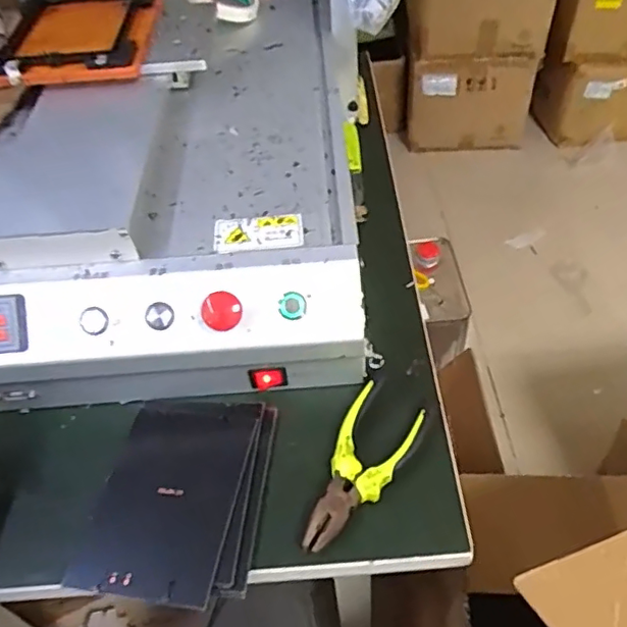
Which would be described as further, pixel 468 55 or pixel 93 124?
pixel 468 55

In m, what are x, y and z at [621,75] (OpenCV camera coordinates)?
(0.979, -0.754, 1.903)

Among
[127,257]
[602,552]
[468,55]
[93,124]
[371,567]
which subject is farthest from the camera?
[468,55]

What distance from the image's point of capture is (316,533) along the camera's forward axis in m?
0.420

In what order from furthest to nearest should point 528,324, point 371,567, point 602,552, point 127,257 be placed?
point 528,324 > point 127,257 > point 371,567 > point 602,552

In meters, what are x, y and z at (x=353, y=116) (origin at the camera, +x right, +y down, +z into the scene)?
(0.054, -0.262, 0.811)

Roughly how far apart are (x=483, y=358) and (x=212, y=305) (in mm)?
1194

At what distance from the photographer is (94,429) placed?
0.523 metres

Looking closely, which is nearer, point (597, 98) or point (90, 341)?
point (90, 341)

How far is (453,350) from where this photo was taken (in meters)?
1.195

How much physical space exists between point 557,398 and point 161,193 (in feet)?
4.050

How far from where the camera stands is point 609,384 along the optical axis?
1458 millimetres

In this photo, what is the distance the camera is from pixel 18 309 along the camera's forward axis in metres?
0.461

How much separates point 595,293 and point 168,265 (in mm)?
1400

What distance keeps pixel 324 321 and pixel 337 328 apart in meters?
0.012

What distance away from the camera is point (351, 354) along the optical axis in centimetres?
47.3

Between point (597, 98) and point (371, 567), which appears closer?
point (371, 567)

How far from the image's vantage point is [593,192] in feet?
6.243

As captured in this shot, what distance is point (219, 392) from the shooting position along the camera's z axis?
0.522 meters

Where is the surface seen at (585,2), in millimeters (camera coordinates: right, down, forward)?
(783, -892, 1730)

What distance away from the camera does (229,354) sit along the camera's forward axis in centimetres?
46.5

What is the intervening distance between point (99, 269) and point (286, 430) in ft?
0.649

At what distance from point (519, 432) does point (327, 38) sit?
1033 millimetres
